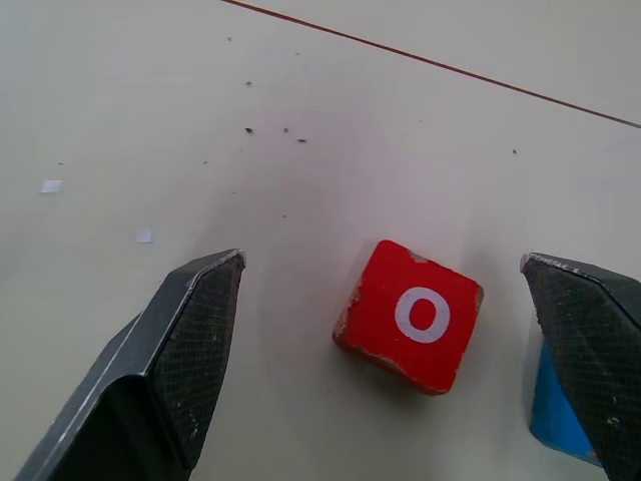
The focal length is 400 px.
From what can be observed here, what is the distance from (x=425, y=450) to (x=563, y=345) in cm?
4.1

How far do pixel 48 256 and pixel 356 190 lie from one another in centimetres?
8.9

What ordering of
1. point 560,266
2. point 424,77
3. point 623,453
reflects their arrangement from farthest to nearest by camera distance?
point 424,77
point 560,266
point 623,453

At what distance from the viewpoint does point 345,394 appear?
3.91 inches

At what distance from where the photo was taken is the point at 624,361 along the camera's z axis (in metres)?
0.07

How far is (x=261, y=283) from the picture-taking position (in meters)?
0.11

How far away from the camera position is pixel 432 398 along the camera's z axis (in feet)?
0.33

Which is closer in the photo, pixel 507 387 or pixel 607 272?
pixel 607 272

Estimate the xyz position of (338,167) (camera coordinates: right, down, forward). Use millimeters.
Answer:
(7, -23, 128)

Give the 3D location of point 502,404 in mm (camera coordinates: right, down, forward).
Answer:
(49, 43, 102)

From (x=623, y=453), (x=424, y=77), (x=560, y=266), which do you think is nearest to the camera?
(x=623, y=453)

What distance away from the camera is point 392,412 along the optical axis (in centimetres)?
9.9

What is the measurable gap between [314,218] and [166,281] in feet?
0.17

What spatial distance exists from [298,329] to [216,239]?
0.113 ft

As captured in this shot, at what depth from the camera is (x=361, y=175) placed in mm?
128

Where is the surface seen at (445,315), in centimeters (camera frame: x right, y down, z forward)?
(3.3, 1.9, 10.1)

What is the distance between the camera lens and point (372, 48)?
0.502ft

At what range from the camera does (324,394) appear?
99 millimetres

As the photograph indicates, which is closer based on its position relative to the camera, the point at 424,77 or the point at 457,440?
the point at 457,440

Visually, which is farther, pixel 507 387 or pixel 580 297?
pixel 507 387

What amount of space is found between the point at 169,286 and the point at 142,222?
46 mm

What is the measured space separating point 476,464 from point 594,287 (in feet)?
0.18

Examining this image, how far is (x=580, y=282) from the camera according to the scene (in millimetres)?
78
